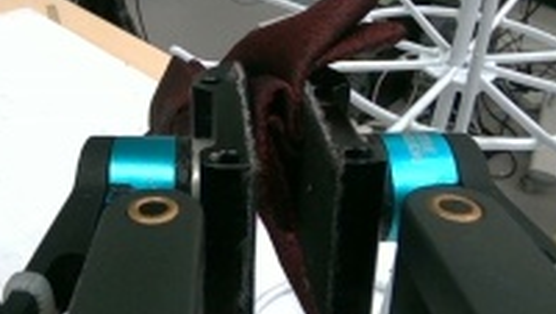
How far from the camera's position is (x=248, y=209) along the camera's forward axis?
0.265ft

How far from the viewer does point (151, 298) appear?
0.056 m

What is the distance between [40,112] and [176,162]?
485 mm

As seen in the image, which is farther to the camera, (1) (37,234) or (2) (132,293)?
(1) (37,234)

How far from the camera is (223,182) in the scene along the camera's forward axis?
0.079m

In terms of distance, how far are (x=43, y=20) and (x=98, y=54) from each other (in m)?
0.108

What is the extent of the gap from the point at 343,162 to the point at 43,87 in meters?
0.535

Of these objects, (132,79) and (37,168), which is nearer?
(37,168)

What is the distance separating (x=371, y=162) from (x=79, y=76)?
0.548m

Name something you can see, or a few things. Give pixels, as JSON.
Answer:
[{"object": "bow tie", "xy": [268, 56]}]

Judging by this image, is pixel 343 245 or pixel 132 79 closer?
pixel 343 245

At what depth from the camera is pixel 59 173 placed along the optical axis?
0.460 meters

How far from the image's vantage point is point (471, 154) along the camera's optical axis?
8.7 centimetres

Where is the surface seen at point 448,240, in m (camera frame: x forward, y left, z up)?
(0.066, -0.017, -0.008)

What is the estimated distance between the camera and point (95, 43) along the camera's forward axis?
67.8 cm

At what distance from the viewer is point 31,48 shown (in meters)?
0.614

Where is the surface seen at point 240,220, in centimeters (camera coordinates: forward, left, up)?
(8.1, 0.5, -0.8)

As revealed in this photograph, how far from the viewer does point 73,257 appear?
70mm
